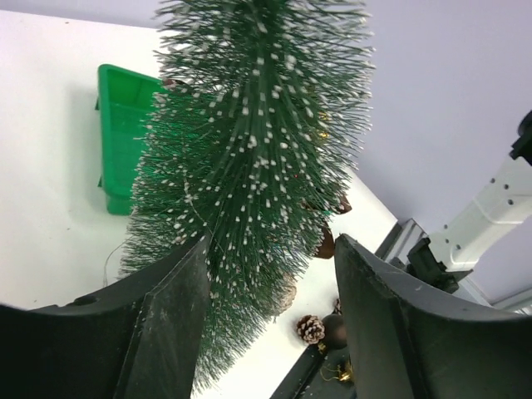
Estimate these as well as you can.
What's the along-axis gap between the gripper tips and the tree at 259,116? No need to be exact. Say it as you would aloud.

four centimetres

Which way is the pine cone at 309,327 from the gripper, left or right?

right

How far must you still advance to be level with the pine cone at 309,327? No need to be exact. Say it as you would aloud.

seven centimetres

